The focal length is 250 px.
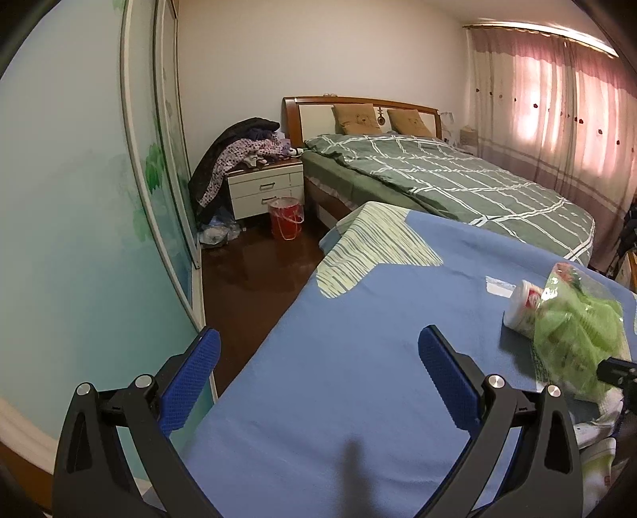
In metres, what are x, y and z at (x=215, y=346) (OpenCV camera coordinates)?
(-0.046, 0.039, 0.102)

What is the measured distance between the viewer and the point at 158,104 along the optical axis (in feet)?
2.857

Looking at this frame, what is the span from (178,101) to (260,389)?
6.946 ft

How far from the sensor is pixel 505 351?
0.158 m

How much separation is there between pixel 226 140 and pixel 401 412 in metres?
1.902

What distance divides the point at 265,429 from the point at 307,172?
186.4 cm

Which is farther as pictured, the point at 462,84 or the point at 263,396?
the point at 462,84

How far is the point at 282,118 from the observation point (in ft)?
6.181

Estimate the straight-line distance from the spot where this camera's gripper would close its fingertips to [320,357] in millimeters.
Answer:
59

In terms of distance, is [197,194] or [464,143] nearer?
[197,194]

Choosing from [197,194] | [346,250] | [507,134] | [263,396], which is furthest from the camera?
[507,134]

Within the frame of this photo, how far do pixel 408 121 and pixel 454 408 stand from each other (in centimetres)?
268.8

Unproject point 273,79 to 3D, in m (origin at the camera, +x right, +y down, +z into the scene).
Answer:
(-0.364, -1.578, 1.659)

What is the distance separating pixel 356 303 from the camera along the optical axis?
22.1 cm

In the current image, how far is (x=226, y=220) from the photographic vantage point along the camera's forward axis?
179.5 centimetres

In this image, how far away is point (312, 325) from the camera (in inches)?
7.95

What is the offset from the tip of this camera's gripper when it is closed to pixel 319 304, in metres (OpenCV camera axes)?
(0.003, 0.003, 0.091)

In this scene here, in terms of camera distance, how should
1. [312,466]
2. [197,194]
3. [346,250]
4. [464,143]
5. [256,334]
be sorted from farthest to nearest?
[464,143] > [197,194] > [256,334] > [346,250] > [312,466]

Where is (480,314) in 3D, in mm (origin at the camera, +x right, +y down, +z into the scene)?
(160, 51, 195)

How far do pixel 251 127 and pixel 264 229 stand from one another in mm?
825

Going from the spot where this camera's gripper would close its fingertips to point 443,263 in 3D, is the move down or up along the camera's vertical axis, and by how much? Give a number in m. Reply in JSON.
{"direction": "up", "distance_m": 0.034}

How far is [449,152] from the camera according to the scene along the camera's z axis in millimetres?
2056

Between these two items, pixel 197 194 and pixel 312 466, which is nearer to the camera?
pixel 312 466

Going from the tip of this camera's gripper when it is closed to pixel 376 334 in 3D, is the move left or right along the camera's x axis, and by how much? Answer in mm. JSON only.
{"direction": "right", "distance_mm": 50}

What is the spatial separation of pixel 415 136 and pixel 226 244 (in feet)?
6.893

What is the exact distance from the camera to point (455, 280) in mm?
237

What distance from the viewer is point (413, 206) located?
0.957 meters
